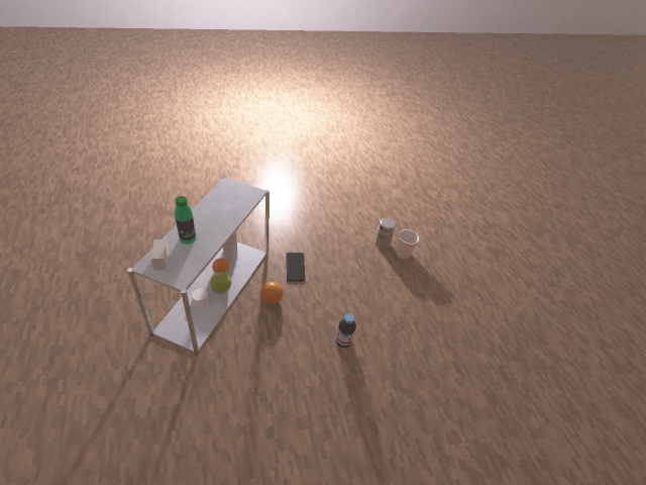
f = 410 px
Query: From the camera's point of view, is the phone at (295,267) more than 3.6 m away? (Y/N)
Result: N.
Query: How far apart are the phone at (295,267) and the bottle at (185,221) in real space, point to point in meters?
Result: 0.55 m.
Query: The can at (231,249) — depth in meters?
Result: 1.54 m.
Query: Does the gap between the lens and the bottle at (185,221) exceed 0.68 m? (Y/N)
Result: Y.
Query: How far apart are the block at (159,255) and the can at (231,249) in real space, point to point in meters?
Result: 0.44 m.
Query: Which is nearer to us in this shot, pixel (189,289) or the block at (159,255)?
Result: The block at (159,255).
Query: Pixel (225,227) is how far from pixel (111,344) in meters?
Result: 0.52 m.
Query: If you stretched a string from pixel (94,308) straight to pixel (189,289), how long would it be in meters?
Result: 0.31 m.
